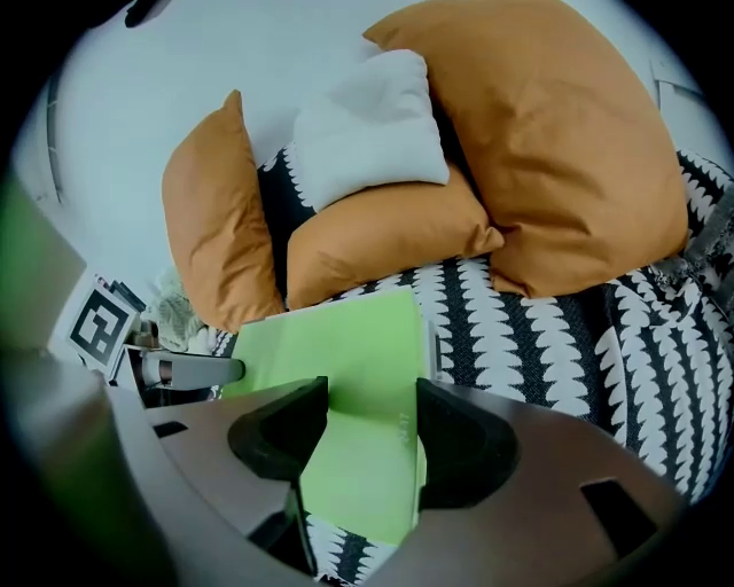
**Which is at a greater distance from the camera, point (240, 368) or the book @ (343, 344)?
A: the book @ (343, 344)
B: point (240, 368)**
B

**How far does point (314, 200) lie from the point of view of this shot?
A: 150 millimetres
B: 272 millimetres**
B

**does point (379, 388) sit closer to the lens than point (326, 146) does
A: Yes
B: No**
A

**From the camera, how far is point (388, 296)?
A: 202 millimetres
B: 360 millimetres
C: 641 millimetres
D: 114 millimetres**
D

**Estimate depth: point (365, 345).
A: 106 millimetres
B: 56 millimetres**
A

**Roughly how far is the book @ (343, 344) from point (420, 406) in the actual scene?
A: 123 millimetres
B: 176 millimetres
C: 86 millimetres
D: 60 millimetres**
D

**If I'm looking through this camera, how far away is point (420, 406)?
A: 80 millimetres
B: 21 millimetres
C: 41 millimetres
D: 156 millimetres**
A

